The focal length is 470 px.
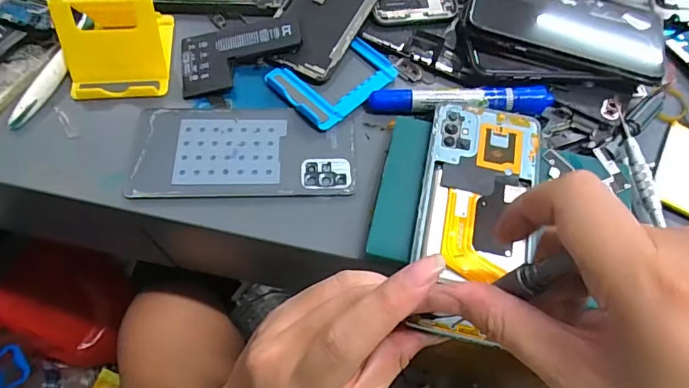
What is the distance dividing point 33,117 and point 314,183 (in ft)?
0.692

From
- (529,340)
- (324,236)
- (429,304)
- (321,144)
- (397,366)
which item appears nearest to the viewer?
(529,340)

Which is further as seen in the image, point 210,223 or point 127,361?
point 127,361

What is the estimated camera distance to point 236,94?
14.20 inches

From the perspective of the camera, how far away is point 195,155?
33.4 centimetres

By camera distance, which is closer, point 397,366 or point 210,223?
point 397,366

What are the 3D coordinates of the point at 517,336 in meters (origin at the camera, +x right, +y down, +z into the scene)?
(0.073, 0.060, 0.196)

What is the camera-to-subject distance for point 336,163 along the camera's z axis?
33.5cm

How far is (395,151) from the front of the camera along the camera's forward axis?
32.3 centimetres

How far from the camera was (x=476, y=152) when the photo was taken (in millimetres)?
318

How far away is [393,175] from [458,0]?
0.604 feet

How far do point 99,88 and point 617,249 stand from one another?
34.7 centimetres

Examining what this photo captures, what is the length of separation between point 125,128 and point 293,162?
0.127 metres

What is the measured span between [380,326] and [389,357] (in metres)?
0.075

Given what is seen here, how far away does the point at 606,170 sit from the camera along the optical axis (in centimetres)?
32.3

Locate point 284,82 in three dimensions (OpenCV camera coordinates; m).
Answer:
(-0.046, -0.086, 0.359)

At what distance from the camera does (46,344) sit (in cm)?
78.2

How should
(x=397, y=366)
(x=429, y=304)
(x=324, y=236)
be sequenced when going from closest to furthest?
(x=429, y=304) → (x=397, y=366) → (x=324, y=236)

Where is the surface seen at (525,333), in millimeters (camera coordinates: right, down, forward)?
(75, 58, 195)

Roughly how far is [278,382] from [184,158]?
18.0cm

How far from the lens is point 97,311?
83.2 cm

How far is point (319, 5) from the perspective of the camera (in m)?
0.382
